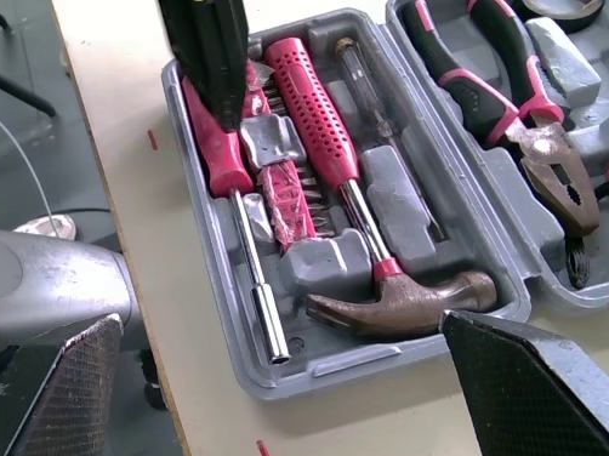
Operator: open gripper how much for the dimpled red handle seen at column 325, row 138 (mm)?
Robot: Approx. 21mm
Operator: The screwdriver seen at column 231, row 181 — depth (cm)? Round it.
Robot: Approx. 22cm
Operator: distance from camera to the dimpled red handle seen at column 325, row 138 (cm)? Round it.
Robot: Approx. 23cm
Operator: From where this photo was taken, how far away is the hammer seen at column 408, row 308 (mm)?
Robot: Approx. 190mm
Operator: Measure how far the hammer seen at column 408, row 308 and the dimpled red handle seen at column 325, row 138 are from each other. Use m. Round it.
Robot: Approx. 0.09m
